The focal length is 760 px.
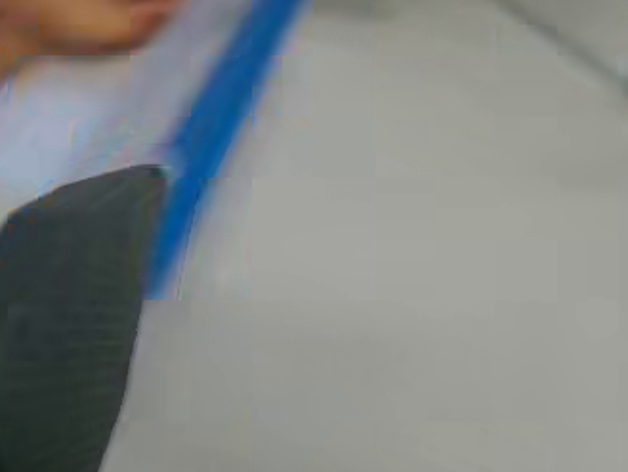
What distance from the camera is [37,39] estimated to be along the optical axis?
0.25 m

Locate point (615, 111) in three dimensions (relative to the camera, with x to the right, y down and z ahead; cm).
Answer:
(11.0, -4.5, 26.3)

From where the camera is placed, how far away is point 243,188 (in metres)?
0.22

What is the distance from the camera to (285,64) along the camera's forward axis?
266 millimetres

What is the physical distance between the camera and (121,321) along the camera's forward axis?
0.281 ft

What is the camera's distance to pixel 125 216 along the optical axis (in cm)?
8.7

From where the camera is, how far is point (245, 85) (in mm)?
247

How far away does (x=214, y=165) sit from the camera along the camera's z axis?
22.5 cm

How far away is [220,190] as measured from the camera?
22.0cm

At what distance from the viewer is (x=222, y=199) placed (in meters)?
0.22
